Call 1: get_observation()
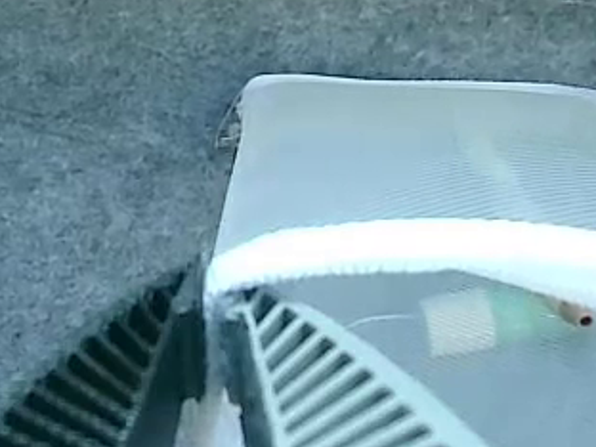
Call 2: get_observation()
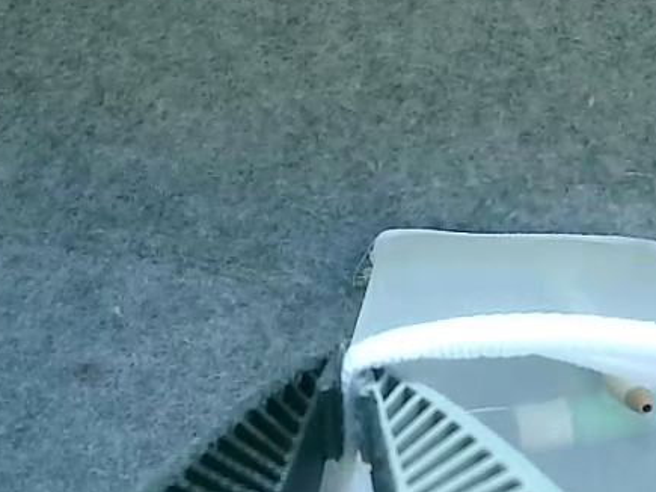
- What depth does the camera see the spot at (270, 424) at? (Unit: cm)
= 11.4
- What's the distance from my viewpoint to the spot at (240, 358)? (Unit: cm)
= 28.1
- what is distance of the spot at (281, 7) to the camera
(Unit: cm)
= 31.7
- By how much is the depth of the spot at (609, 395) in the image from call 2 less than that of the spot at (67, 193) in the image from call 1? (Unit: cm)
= 4.1
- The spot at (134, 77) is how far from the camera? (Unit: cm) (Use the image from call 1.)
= 28.0
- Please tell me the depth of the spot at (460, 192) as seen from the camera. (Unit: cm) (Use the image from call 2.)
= 28.9
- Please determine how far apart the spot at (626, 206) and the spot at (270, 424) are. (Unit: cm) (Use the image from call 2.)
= 22.0
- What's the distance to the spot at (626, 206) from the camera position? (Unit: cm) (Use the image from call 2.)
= 28.2
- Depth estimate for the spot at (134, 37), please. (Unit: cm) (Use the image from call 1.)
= 28.1
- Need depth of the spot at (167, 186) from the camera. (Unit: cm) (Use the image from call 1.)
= 27.8
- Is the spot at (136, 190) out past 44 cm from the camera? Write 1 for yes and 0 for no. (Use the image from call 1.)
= 0
